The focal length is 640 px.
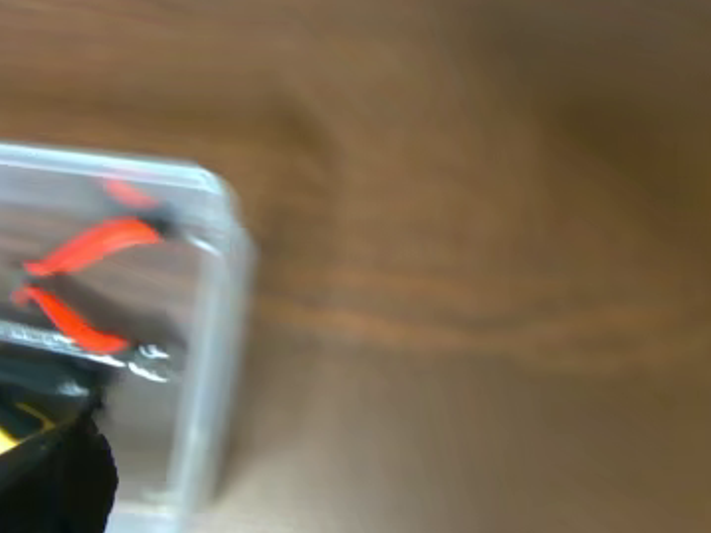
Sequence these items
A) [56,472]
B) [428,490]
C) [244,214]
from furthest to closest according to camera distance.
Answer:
[244,214]
[428,490]
[56,472]

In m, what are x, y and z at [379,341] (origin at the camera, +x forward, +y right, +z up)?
(0.373, 0.015, -0.043)

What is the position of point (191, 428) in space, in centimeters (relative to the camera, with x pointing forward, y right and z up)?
(37.5, -9.1, -9.1)

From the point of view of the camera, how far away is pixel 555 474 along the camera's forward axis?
35.4 centimetres

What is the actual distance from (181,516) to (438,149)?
10.01 inches

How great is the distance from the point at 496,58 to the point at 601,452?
24.3cm

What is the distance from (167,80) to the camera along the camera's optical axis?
408 millimetres

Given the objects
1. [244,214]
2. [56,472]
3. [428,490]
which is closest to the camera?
[56,472]

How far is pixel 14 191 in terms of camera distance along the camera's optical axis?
0.405 meters

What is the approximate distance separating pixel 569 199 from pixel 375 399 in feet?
0.539

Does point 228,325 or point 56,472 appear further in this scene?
point 228,325

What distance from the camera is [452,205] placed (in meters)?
0.381

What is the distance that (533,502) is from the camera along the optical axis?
13.90 inches

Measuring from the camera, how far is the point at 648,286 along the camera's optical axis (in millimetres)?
364

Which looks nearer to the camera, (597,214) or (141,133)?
(597,214)

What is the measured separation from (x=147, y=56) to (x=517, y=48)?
234mm

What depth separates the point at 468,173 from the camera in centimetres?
38.3

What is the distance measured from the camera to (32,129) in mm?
410

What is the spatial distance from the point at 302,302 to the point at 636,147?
223 mm

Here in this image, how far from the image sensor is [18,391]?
37.6 cm

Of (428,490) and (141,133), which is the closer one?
(428,490)

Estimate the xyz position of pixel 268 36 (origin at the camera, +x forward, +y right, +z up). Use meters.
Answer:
(0.406, -0.054, 0.146)

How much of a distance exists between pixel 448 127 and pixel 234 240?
0.146 metres
